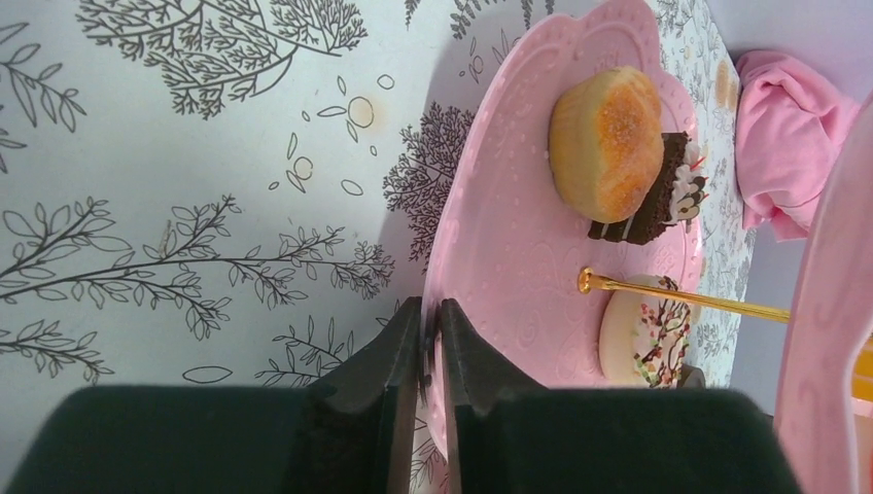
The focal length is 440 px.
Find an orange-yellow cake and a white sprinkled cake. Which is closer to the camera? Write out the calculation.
Orange-yellow cake: pixel (608, 139), depth ≈ 17.3 cm
White sprinkled cake: pixel (650, 329), depth ≈ 22.9 cm
Compare the depths: 17.3 < 22.9
Closer: orange-yellow cake
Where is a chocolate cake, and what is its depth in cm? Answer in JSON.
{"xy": [659, 197], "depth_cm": 21.8}
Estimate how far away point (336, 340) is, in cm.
13.4
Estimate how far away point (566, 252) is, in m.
0.214
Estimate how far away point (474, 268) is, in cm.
16.8
